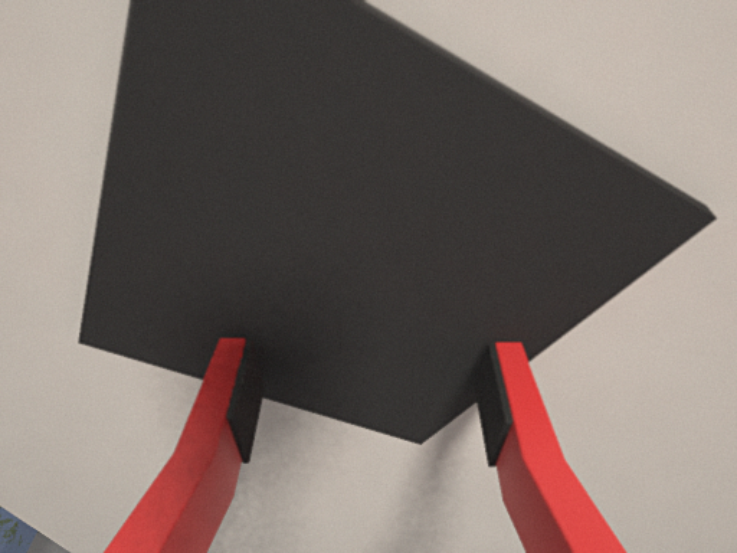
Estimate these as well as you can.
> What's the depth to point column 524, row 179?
0.08 meters
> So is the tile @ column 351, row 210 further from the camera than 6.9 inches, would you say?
No
